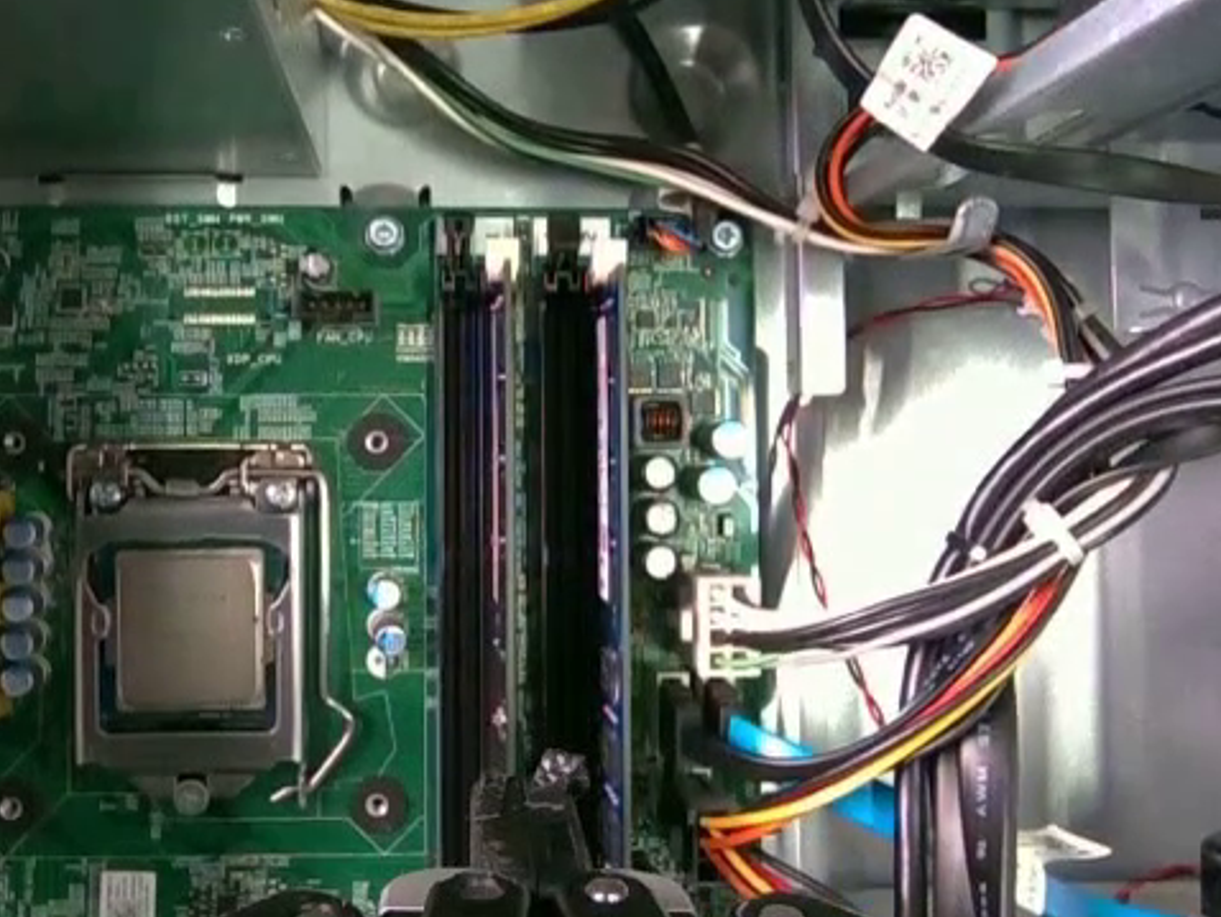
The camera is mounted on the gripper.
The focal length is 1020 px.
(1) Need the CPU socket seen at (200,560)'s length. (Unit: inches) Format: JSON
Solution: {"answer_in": 2.6}
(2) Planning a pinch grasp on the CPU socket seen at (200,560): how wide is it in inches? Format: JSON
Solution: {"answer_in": 1.8}
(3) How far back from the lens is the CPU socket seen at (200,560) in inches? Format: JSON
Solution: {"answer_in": 8.0}
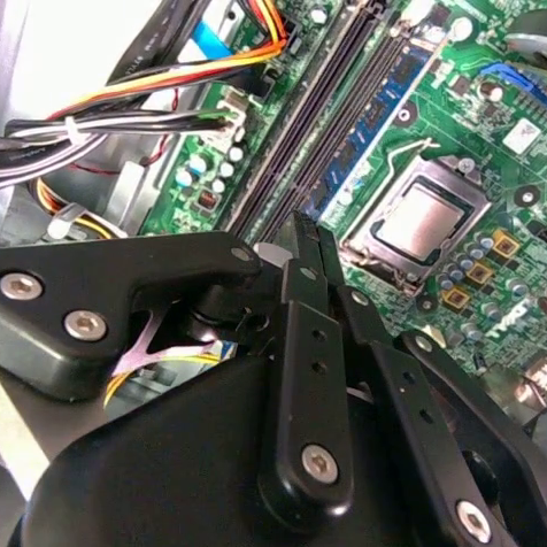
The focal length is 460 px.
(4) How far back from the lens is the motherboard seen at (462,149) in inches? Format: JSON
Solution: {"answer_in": 8.2}
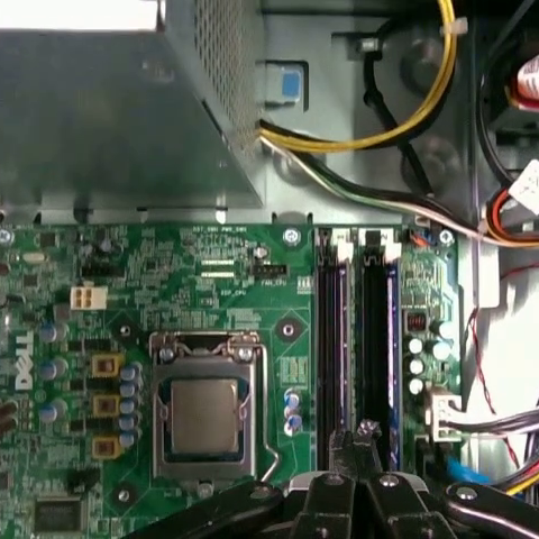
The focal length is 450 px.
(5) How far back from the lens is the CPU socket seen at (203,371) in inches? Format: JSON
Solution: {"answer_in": 7.9}
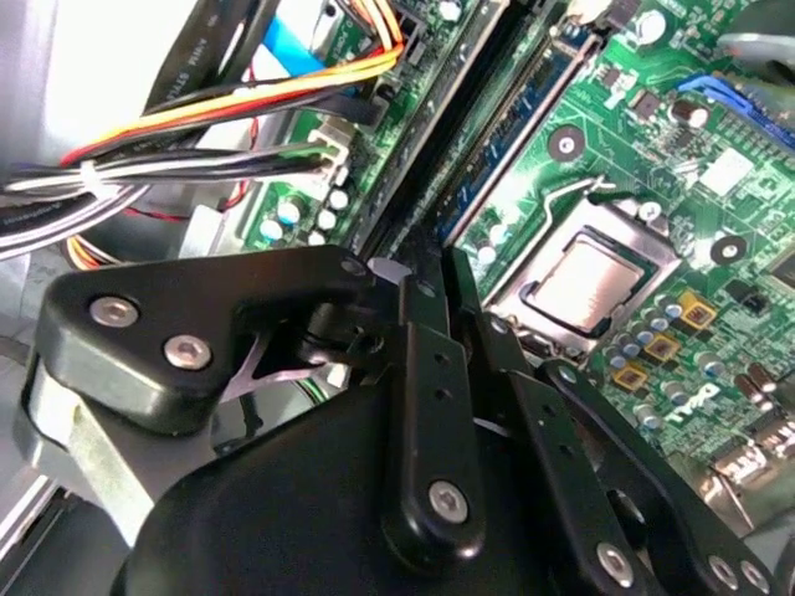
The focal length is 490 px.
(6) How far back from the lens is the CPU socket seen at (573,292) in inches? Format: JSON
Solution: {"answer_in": 7.2}
